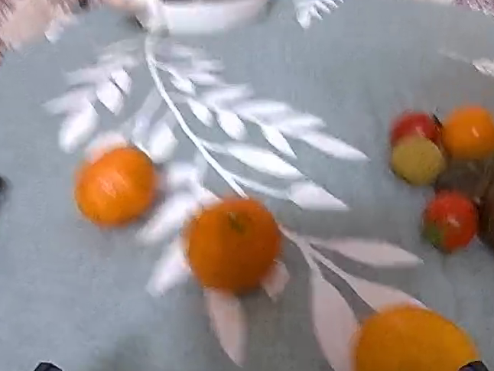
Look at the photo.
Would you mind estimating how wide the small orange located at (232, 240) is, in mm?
36 millimetres

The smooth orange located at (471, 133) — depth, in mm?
240 millimetres

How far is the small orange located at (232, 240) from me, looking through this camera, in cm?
17.4 centimetres

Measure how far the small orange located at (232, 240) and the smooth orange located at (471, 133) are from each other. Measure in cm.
15.6 centimetres

